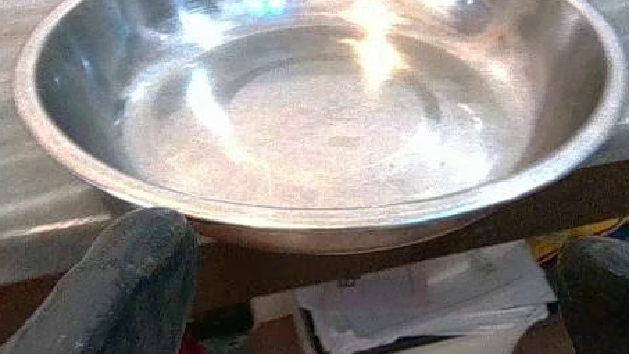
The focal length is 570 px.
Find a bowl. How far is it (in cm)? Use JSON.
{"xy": [324, 88], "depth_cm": 19.2}
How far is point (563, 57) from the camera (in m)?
0.18
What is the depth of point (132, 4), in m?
0.19
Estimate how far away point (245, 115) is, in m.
0.18
